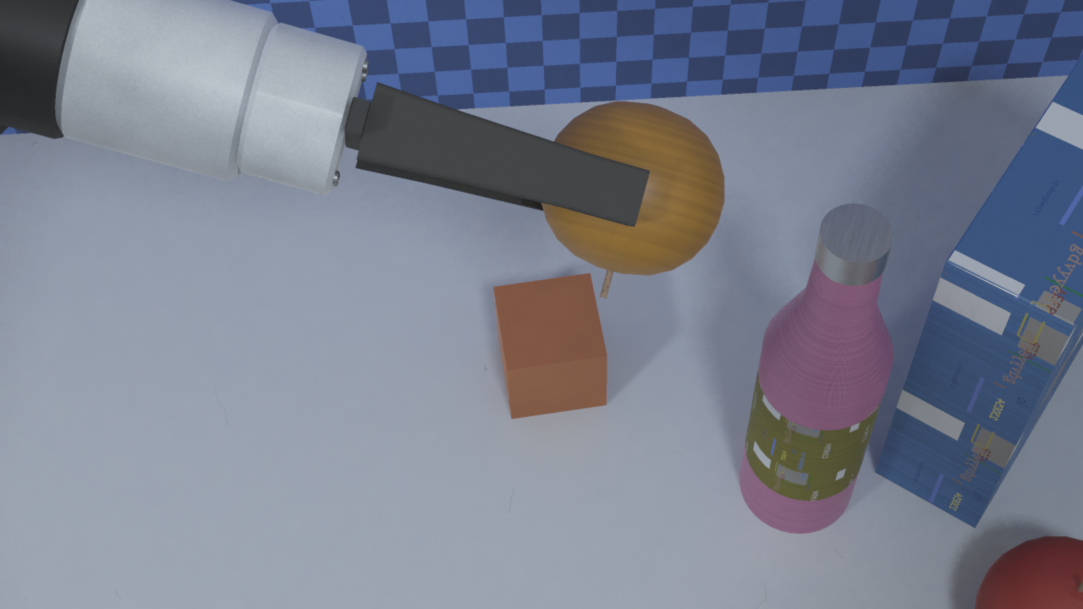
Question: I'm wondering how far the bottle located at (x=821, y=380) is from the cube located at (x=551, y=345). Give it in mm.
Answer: About 176 mm, straight-line.

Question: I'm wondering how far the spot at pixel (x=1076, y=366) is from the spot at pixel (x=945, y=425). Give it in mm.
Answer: About 149 mm, straight-line.

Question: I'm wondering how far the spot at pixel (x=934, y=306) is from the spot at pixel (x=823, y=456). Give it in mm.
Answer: About 96 mm, straight-line.

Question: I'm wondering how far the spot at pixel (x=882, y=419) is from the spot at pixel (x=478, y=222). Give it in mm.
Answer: About 263 mm, straight-line.

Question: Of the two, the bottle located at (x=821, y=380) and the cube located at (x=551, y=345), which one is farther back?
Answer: The farther one is the cube.

